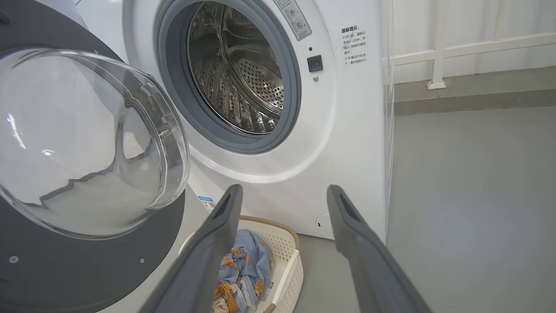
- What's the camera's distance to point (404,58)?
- 84.8 centimetres
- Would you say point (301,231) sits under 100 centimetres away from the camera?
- yes
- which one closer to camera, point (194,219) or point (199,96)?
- point (199,96)
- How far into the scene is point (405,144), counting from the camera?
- 77.2 centimetres
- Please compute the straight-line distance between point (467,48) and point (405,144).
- 42.6 centimetres
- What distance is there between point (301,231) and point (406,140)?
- 54.4 centimetres
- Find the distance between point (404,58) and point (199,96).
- 82.7 centimetres
